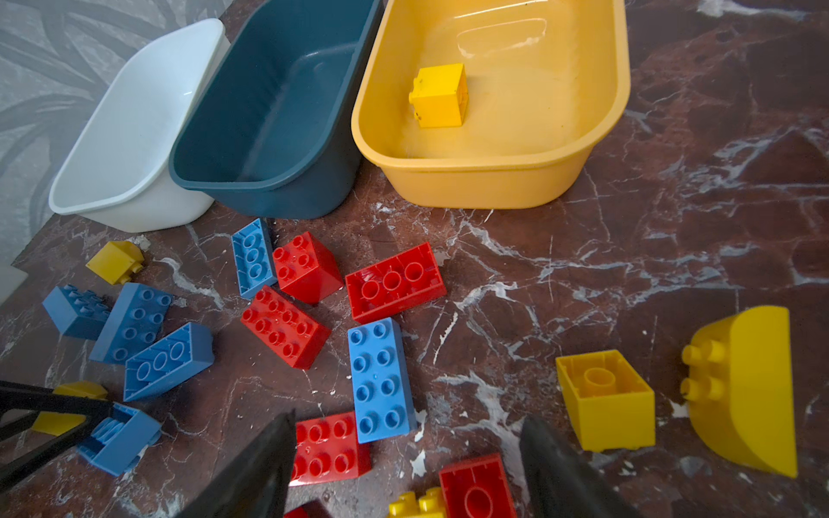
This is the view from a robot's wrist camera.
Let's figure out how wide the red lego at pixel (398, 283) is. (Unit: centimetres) 3.5cm, roughly.
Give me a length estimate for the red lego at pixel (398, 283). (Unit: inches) Roughly 2.5in at its longest.
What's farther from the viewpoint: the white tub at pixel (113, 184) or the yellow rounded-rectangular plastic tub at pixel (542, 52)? The white tub, it's more distant.
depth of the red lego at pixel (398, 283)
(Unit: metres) I'd say 0.204m.
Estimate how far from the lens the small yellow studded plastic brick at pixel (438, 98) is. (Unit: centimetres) Estimated at 23.4cm.
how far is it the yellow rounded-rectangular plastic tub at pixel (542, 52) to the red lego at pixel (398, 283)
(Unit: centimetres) I'd say 23.3cm.
